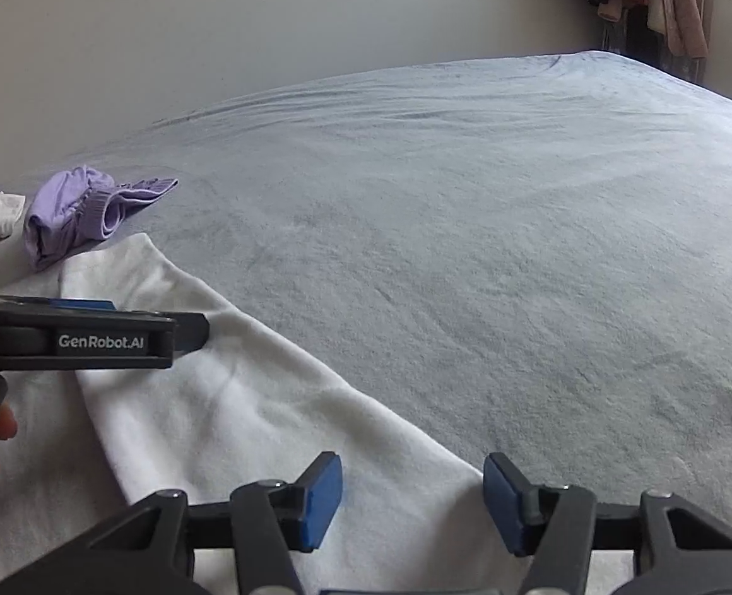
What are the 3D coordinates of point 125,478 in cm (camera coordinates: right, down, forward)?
(-9.7, 6.8, 15.8)

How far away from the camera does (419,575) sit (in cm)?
12.4

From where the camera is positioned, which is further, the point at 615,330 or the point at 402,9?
the point at 402,9

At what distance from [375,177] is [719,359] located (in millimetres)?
302

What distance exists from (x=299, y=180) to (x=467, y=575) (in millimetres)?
370

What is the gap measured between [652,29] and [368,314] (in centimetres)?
223.3

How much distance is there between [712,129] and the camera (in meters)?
0.568

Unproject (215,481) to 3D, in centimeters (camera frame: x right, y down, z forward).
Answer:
(-5.8, 6.8, 16.2)

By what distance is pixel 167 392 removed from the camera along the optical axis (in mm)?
204

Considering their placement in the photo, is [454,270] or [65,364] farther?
[454,270]

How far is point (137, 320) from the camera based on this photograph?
0.538 ft

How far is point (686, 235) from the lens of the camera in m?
0.281

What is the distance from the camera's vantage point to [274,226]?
0.341m

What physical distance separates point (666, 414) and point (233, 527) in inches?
6.74

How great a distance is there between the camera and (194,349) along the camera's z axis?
0.224 meters

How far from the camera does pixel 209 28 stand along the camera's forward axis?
4.063ft

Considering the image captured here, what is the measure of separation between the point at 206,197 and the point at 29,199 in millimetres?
366

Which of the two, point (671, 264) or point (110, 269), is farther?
point (110, 269)

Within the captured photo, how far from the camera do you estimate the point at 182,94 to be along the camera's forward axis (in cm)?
130.7

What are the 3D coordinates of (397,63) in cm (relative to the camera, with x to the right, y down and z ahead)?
(9.7, -87.5, 159.5)

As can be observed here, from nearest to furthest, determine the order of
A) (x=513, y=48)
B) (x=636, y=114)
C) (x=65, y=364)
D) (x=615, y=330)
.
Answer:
(x=65, y=364) < (x=615, y=330) < (x=636, y=114) < (x=513, y=48)

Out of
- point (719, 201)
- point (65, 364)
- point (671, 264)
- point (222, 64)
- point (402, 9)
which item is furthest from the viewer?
point (402, 9)

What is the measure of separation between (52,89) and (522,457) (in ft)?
5.025
